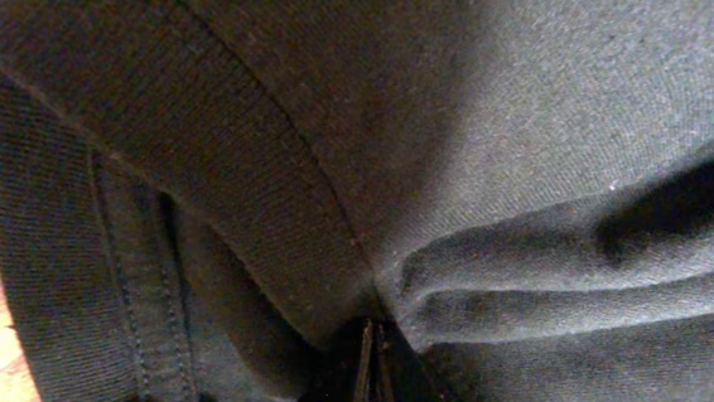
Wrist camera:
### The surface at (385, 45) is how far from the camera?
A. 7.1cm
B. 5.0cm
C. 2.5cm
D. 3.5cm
A.

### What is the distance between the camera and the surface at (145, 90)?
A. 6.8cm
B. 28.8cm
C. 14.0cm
A.

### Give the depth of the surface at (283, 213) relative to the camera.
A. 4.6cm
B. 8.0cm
B.

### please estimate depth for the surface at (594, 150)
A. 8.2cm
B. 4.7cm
A.

